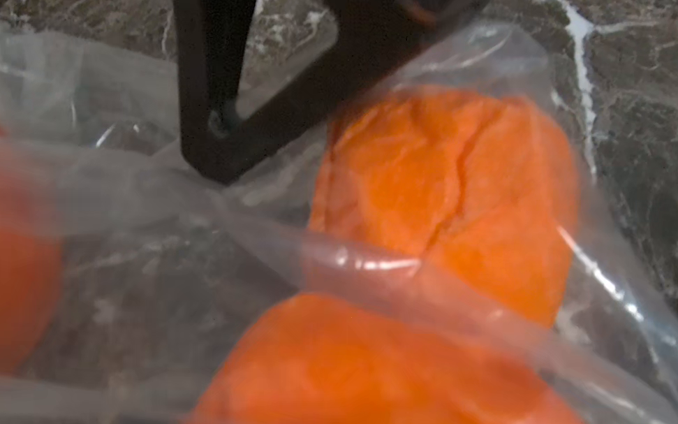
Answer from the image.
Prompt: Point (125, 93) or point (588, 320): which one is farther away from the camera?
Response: Point (125, 93).

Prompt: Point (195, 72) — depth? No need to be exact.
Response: Around 0.12 m.

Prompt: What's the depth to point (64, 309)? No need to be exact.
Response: Looks like 0.13 m.

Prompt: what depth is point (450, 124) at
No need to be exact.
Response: 0.11 m or so.

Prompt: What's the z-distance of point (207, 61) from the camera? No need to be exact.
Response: Maybe 0.11 m.

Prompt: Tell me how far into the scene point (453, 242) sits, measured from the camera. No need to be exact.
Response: Maybe 0.10 m.

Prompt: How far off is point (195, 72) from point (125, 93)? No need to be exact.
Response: Around 0.09 m, point to point.

